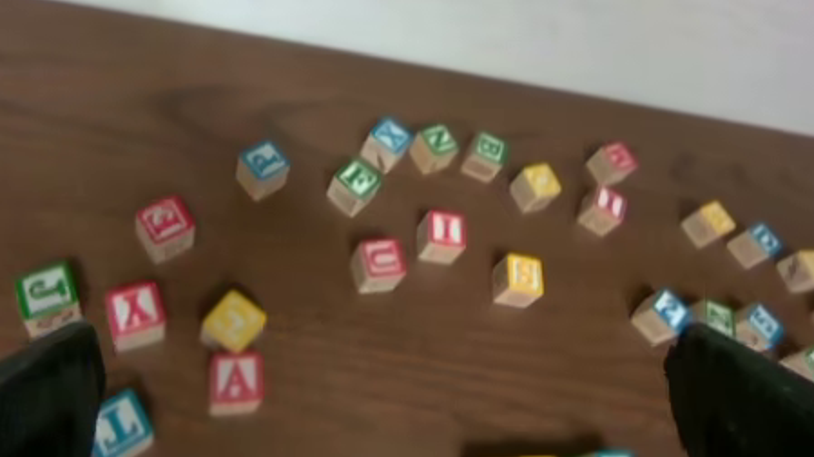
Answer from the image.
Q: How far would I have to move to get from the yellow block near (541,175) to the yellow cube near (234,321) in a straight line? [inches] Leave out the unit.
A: 11.7
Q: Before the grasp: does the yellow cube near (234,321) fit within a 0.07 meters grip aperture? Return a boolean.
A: true
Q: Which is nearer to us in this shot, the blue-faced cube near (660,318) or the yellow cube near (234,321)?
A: yellow cube
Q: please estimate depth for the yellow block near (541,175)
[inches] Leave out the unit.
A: 21.1
